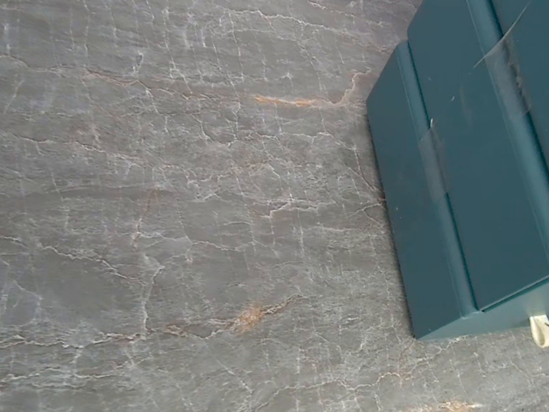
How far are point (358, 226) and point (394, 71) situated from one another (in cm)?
11.4

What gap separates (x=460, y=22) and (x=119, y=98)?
23.4 centimetres

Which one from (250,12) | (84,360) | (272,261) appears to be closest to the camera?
(84,360)

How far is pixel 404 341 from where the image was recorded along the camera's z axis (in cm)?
31.3

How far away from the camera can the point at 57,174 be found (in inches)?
12.29

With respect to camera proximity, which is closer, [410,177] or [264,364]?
[264,364]

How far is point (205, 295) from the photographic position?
11.67 inches

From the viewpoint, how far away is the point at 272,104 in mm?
381

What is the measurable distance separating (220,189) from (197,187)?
0.015 m

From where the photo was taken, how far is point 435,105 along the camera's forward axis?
299 mm

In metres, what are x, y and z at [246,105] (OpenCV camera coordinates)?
(-0.018, -0.072, 0.374)

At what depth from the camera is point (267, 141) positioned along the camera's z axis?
36.3 centimetres

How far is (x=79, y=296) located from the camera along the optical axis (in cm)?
28.1

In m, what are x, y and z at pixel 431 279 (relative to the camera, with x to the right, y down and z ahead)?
(0.111, 0.048, 0.295)

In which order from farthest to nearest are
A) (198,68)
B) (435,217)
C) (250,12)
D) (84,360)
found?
(250,12) → (198,68) → (435,217) → (84,360)

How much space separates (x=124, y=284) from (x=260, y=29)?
238 millimetres

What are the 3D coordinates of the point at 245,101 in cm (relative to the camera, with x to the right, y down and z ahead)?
(-1.8, -7.5, 37.5)

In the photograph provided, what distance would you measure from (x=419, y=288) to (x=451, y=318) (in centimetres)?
4.1

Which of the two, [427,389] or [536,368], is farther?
[536,368]

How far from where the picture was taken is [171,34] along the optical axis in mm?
386

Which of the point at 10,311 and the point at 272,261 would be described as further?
the point at 272,261

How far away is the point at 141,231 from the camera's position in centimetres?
30.7

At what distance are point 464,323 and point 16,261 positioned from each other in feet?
0.906
